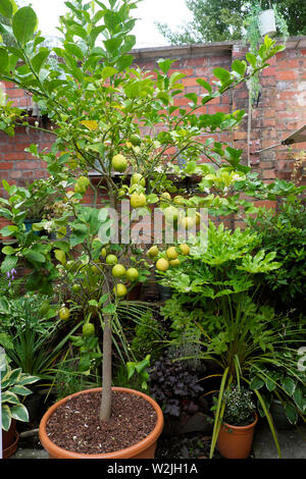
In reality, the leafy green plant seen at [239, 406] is 0.14m wide.
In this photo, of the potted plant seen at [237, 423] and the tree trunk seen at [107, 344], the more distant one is the potted plant.
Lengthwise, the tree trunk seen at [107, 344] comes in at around 0.91m.
